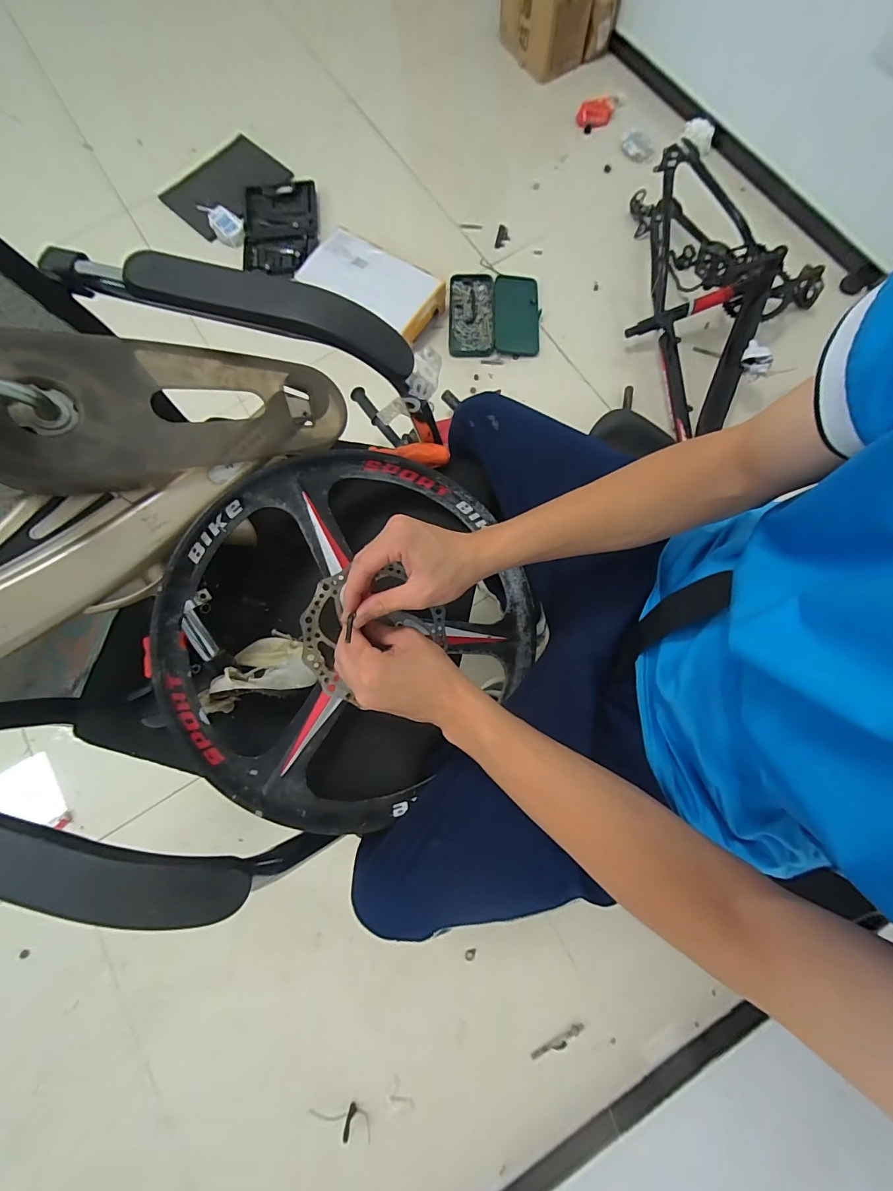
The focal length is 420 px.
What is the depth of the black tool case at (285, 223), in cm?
119.7
